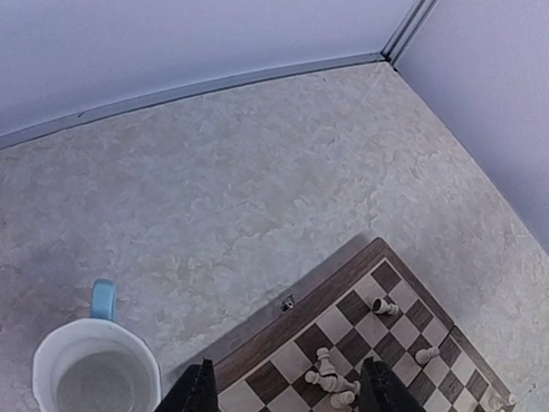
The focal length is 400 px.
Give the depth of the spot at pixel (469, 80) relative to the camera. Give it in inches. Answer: 27 in
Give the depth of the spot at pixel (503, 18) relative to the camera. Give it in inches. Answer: 23 in
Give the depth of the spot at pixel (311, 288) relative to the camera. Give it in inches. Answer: 17 in
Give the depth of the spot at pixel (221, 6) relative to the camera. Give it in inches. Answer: 18 in
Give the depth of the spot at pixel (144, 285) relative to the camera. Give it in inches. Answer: 14 in
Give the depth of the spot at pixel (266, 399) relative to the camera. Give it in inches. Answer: 13 in
